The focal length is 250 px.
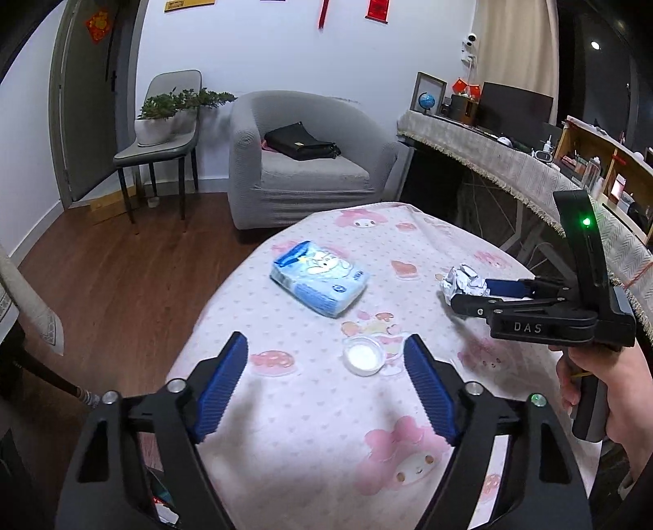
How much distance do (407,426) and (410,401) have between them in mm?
19

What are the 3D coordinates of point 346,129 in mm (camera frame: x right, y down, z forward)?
(113, -708, 1118)

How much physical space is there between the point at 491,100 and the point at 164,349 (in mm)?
2140

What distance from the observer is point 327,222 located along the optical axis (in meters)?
0.308

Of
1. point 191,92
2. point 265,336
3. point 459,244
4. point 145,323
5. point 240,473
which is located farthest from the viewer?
point 191,92

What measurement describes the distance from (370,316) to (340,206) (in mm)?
920

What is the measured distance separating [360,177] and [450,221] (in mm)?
977

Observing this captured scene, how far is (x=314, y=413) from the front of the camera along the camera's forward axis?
13.6cm

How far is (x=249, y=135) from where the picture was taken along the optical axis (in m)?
0.734

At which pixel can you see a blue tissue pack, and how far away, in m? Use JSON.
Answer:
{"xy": [320, 283], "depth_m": 0.198}

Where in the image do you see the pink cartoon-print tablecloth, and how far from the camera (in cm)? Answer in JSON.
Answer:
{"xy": [326, 428], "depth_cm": 12.9}

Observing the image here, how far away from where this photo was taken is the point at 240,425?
0.121 meters

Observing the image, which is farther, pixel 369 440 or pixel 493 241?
pixel 493 241

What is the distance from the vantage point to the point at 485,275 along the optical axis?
0.937 ft

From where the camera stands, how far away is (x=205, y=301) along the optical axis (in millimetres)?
818

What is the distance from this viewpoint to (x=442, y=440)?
12.5 centimetres

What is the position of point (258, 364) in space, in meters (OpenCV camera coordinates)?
(-0.044, 0.064, 0.156)

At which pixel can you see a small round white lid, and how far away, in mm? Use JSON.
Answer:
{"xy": [363, 355], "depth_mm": 174}

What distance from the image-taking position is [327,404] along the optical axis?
0.142 meters
